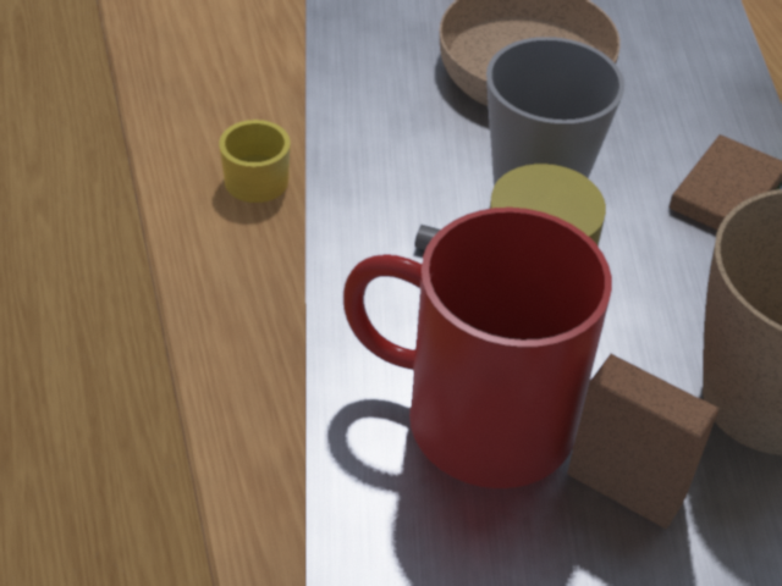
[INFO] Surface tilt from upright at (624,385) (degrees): 90
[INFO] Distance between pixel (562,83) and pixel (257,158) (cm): 17.0
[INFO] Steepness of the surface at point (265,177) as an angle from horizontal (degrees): 87
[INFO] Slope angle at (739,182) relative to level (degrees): 0
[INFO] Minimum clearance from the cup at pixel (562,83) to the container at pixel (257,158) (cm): 10.6
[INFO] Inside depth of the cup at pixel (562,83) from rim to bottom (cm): 7.7
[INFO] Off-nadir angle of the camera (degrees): 43
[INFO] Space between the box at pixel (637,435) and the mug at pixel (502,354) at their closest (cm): 0.4
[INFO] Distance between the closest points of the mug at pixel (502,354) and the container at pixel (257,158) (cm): 12.3
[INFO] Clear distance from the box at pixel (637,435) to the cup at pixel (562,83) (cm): 12.8
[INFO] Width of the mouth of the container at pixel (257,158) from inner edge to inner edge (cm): 3.2
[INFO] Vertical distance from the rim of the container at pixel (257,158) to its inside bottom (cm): 2.2
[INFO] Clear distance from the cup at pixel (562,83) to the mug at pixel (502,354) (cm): 7.5
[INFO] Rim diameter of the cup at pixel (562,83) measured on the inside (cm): 6.3
